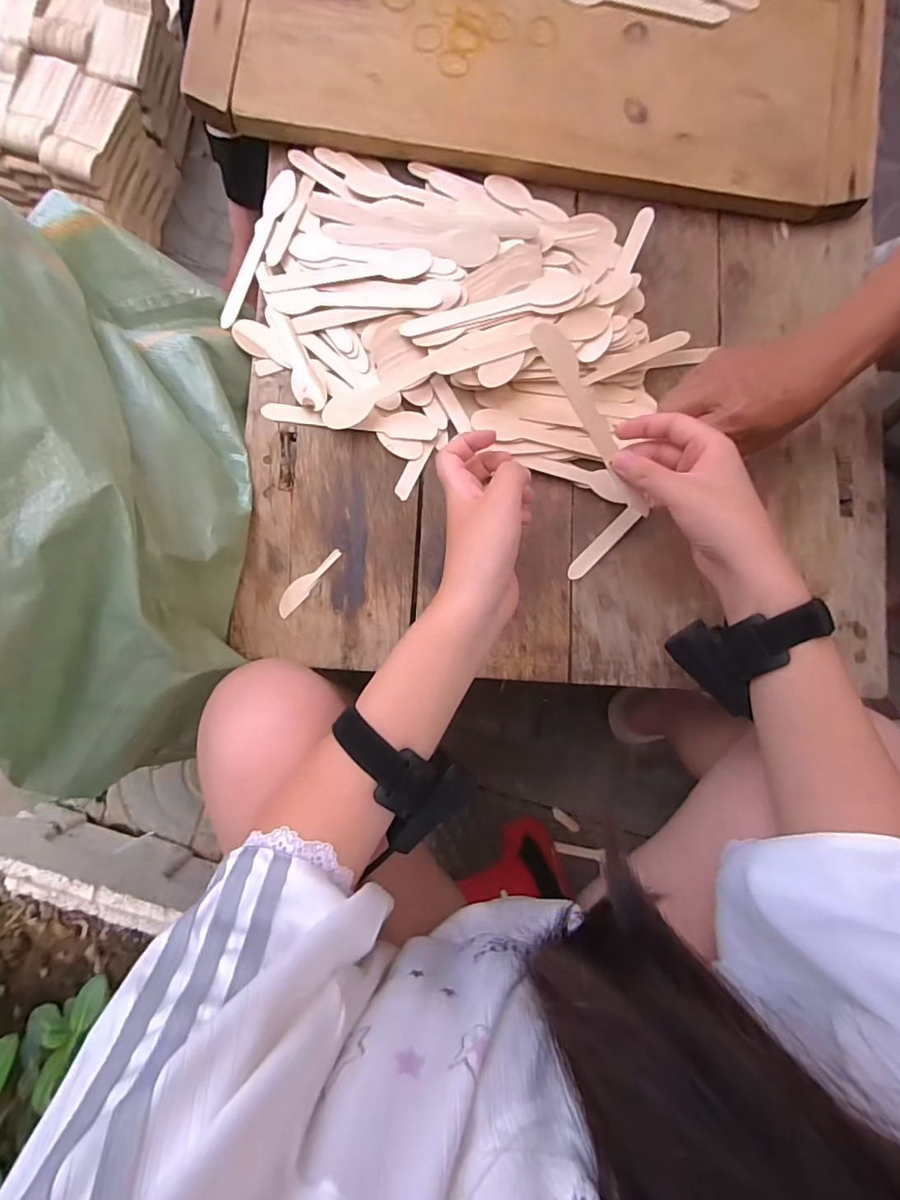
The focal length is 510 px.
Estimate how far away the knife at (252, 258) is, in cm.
47.1
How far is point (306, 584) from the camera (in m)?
0.445
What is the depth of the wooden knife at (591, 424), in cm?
36.2
